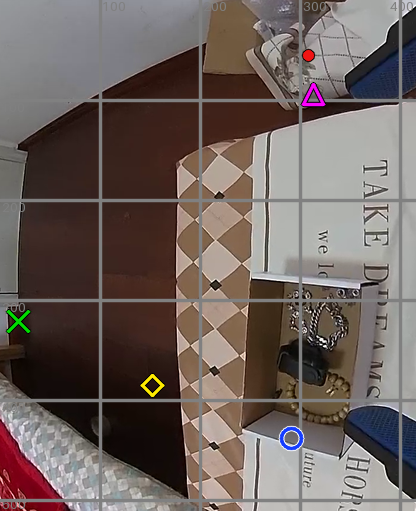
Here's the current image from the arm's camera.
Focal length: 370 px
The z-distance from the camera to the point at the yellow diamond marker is 122.6 cm.
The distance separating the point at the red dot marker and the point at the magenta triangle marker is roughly 8.7 cm.
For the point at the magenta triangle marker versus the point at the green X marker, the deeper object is the point at the green X marker.
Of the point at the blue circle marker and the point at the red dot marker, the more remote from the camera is the point at the red dot marker.
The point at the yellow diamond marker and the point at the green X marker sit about 123.4 cm from each other.
